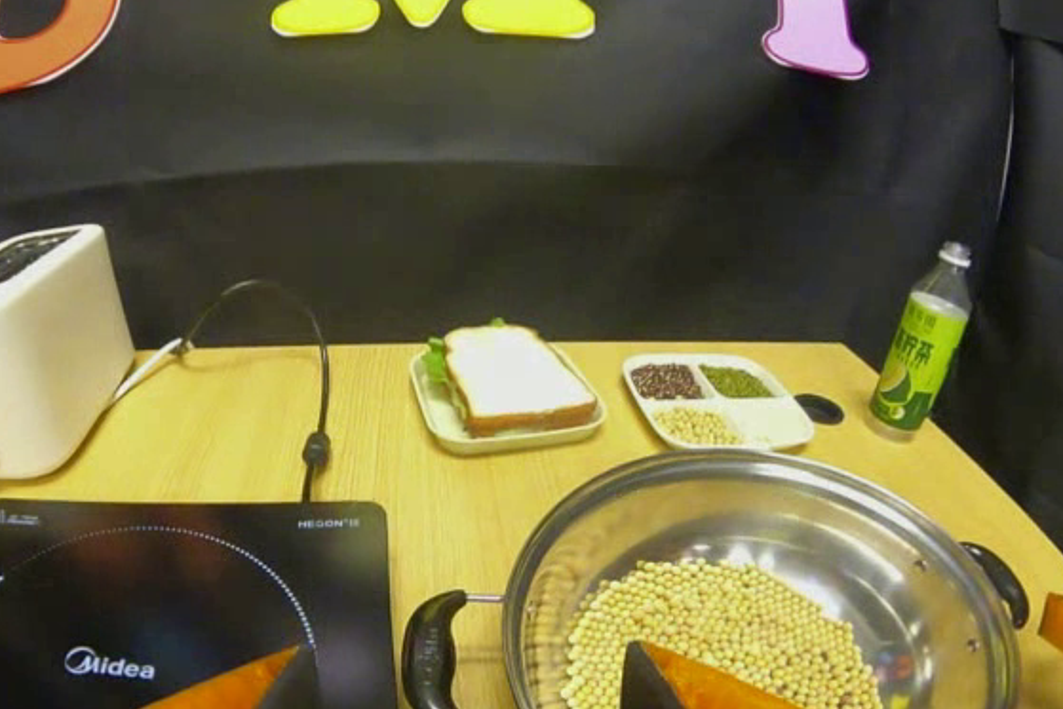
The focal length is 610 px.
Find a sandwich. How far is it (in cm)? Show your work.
Location: (510, 377)
Endpoints: (445, 383), (572, 371)
Span in pixels = √((572 - 445)² + (383 - 371)²) = 128 px
True span ≈ 10.8 cm
Distance from the camera = focal length · true span / span in pixels = 610 · 10.8 / 128 = 51.5 cm
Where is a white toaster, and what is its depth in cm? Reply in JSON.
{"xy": [16, 344], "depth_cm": 32.4}
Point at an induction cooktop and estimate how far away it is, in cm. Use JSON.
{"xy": [115, 603], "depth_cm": 23.9}
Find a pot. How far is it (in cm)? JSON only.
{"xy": [930, 603], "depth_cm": 26.5}
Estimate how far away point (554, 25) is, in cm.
53.5
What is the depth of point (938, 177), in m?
0.660
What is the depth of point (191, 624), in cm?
23.6
